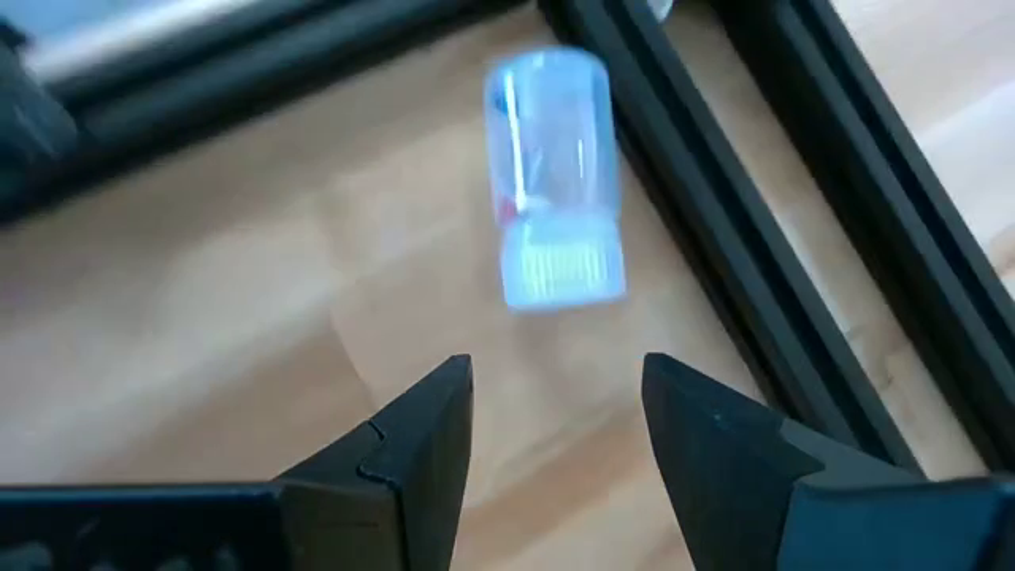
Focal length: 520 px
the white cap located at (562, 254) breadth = 3.3 cm
